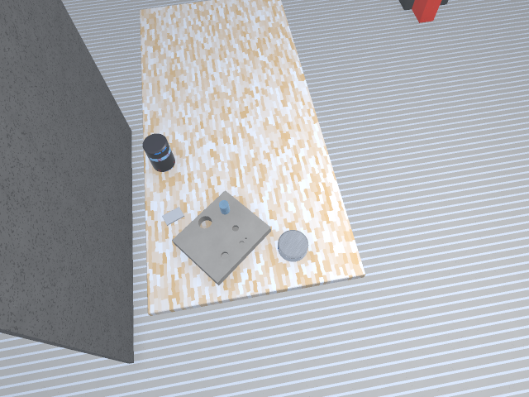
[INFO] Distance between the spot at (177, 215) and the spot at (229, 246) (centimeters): 20
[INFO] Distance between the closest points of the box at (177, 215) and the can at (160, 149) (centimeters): 14
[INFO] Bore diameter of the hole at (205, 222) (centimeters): 4
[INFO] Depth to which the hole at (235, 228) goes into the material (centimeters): 1
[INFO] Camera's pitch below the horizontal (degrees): 62
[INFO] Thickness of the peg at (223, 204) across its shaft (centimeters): 3
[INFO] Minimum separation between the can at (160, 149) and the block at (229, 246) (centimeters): 20
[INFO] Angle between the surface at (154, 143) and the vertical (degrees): 90
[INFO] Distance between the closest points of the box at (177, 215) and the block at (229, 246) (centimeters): 4
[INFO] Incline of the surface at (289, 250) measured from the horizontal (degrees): 0
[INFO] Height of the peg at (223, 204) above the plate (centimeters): 4
